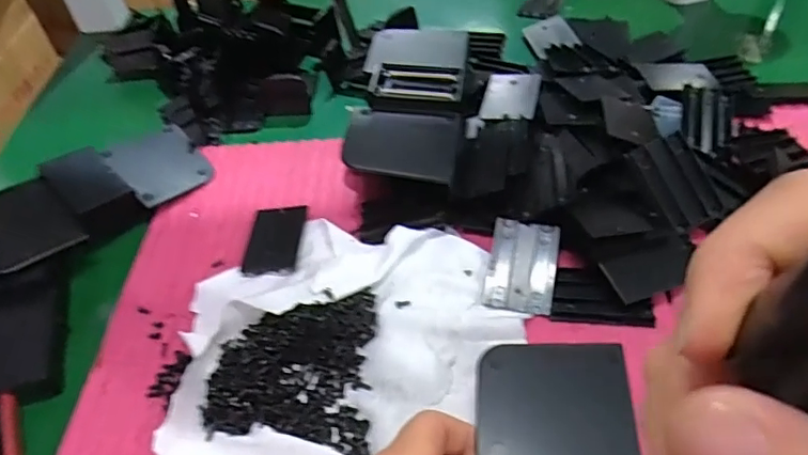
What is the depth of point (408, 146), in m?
0.384
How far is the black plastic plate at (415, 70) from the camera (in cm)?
42.9
